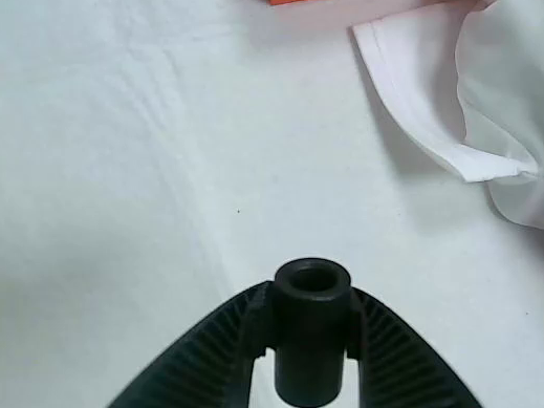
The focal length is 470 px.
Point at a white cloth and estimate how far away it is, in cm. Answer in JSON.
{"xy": [495, 79], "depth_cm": 23.7}
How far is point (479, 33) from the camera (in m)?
0.235
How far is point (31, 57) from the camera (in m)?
0.227
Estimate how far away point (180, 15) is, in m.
0.242
